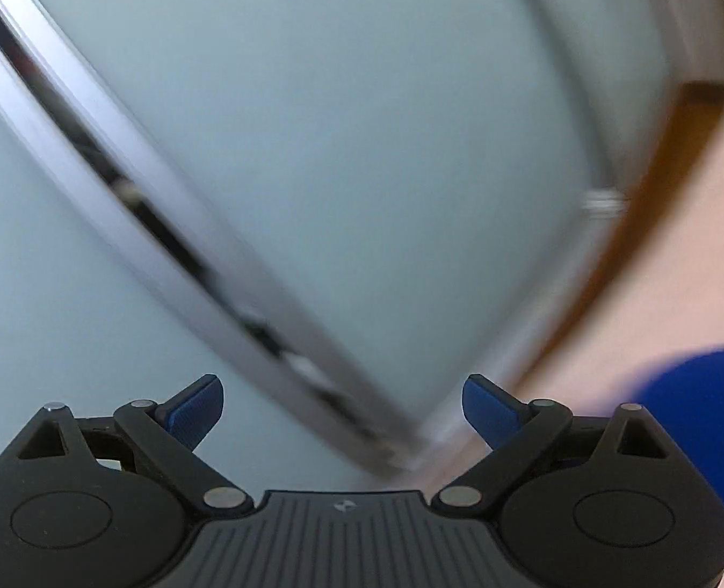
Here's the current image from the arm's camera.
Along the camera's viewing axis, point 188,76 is 13 in out.
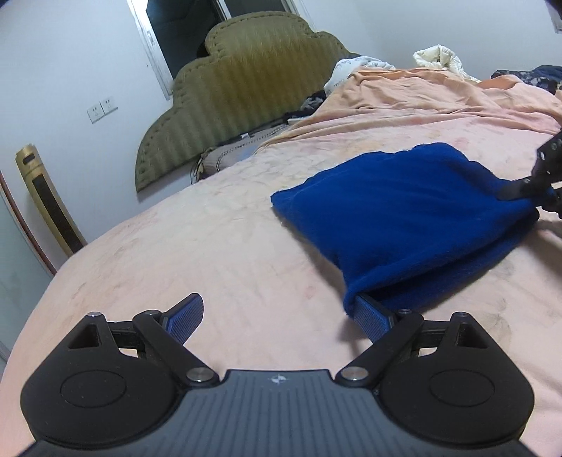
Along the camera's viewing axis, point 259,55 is 55 in out.
